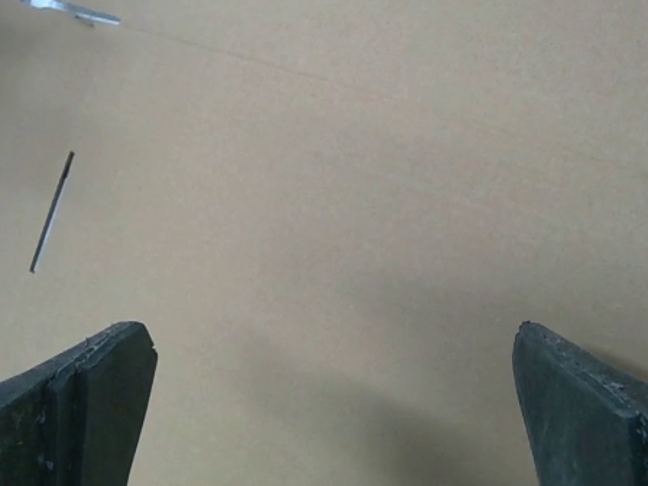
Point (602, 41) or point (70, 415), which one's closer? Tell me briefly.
Point (70, 415) is in front.
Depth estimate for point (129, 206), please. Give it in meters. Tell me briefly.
Depth: 0.269 m.
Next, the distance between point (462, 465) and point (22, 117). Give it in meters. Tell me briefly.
My estimate is 0.274 m.
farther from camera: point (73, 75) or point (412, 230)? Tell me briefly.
That would be point (73, 75).
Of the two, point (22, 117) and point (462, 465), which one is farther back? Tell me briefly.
Farther: point (22, 117)
